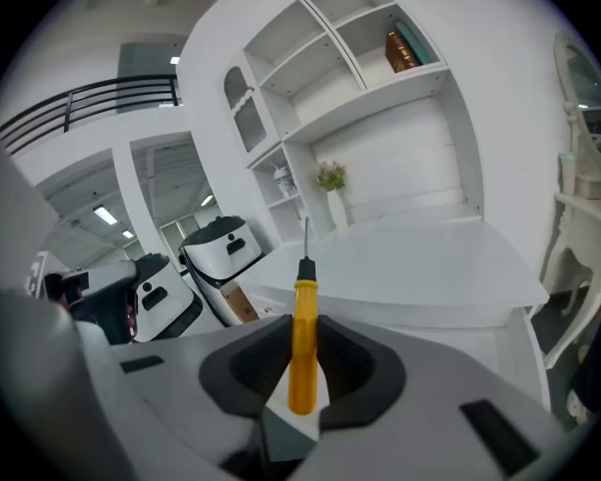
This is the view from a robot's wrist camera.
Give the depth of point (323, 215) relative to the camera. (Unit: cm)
That's 80.1 centimeters.
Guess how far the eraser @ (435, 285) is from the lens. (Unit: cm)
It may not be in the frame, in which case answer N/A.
N/A
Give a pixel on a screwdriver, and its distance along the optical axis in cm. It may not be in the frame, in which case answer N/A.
(302, 340), 9.7 centimeters
